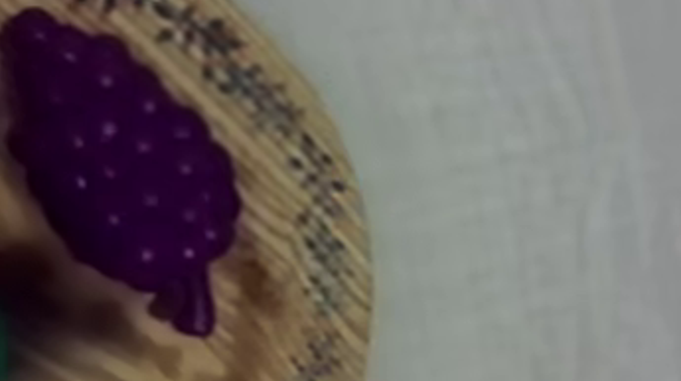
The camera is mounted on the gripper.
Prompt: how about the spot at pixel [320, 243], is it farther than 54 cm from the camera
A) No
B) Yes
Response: A) No

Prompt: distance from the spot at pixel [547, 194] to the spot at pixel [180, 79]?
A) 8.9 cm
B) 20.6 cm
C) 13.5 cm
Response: B) 20.6 cm

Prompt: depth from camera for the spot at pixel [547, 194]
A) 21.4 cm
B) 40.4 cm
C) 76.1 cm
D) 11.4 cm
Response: B) 40.4 cm

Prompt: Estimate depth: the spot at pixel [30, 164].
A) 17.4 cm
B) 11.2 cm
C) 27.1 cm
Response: C) 27.1 cm

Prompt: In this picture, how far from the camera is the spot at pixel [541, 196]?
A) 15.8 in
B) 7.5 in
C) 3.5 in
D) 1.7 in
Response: A) 15.8 in

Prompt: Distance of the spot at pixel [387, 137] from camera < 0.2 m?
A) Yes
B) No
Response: B) No

